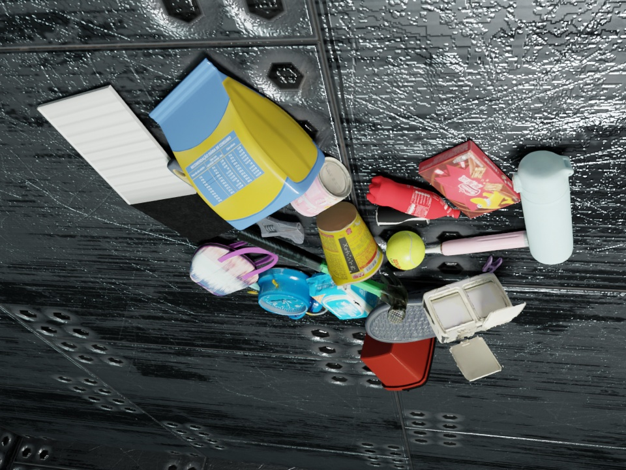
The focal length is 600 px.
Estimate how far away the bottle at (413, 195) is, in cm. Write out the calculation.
Edges: (368, 186), (459, 215)
Real size: about 14.3 cm
Size in pixels = sqrt((459 - 368)^2 + (215 - 186)^2) = 96 px
Depth = focal length * real size / size in pixels = 600 * 14.3 / 96 = 89.4 cm
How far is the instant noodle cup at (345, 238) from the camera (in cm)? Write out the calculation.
Edges: (327, 208), (366, 279)
Real size: about 13.3 cm
Size in pixels = sqrt((366 - 327)^2 + (279 - 208)^2) = 81 px
Depth = focal length * real size / size in pixels = 600 * 13.3 / 81 = 98.5 cm
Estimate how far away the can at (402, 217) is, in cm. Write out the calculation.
Edges: (376, 222), (429, 219)
Real size: about 8.3 cm
Size in pixels = sqrt((429 - 376)^2 + (222 - 219)^2) = 53 px
Depth = focal length * real size / size in pixels = 600 * 8.3 / 53 = 94.0 cm
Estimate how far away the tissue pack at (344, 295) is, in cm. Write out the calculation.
Edges: (307, 279), (370, 312)
Real size: about 13.9 cm
Size in pixels = sqrt((370 - 307)^2 + (312 - 279)^2) = 71 px
Depth = focal length * real size / size in pixels = 600 * 13.9 / 71 = 117.5 cm
